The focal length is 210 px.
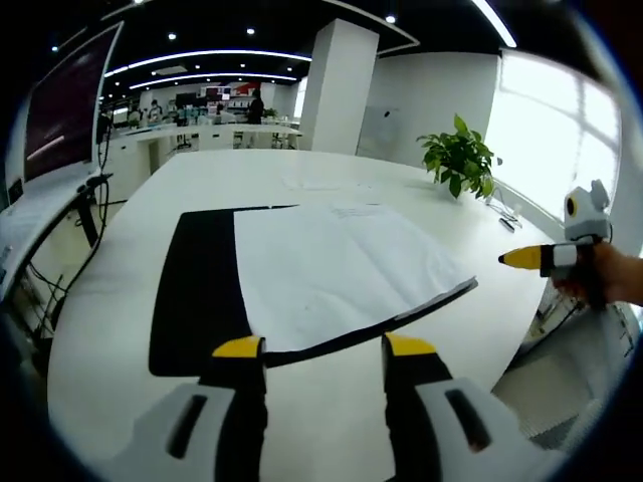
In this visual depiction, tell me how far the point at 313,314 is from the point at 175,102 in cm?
606.4

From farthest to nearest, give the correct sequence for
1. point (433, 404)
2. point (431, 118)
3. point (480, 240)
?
point (431, 118) → point (480, 240) → point (433, 404)

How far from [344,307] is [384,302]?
0.051m

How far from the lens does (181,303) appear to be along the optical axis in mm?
192

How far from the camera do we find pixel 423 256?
0.334 m

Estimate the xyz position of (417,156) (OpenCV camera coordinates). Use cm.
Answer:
(132.8, -120.7, 262.7)

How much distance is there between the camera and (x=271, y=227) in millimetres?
351

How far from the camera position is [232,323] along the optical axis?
0.191m

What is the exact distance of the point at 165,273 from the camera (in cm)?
22.0

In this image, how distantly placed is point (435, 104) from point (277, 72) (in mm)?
5247

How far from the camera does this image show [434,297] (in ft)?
0.822

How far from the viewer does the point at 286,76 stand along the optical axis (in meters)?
5.083

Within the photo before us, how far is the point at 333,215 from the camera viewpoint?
1.342 feet

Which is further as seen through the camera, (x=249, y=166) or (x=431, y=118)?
(x=431, y=118)

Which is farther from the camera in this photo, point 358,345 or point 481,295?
point 481,295

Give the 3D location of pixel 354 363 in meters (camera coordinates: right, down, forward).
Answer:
(0.029, 0.118, 0.178)

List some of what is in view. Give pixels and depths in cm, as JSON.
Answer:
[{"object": "folder", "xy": [201, 280], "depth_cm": 22.8}]

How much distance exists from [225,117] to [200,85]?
10.268 feet
